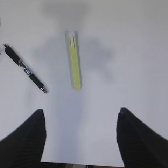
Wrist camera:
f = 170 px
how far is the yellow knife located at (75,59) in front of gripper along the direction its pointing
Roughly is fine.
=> Looks like 26 cm.
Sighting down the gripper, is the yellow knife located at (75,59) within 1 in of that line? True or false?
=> false
